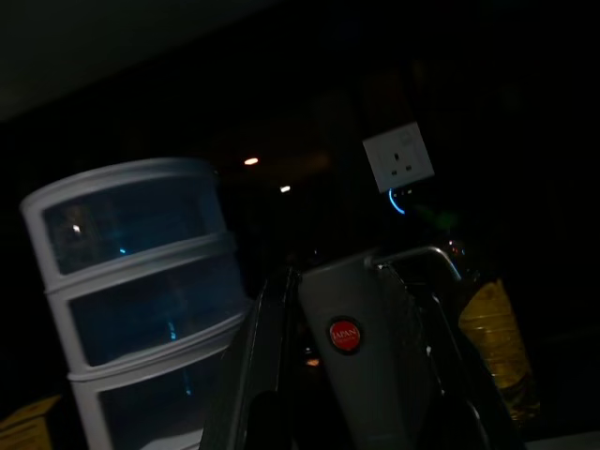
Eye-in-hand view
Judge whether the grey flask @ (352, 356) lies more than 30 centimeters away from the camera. Yes.
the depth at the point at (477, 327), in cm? 48.3 centimeters.
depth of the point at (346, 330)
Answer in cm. 44.2 centimeters.
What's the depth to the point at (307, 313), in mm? 469 millimeters.
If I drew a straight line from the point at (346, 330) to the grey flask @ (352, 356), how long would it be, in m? 0.031 meters.
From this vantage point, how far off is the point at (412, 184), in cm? 54.3 centimeters.
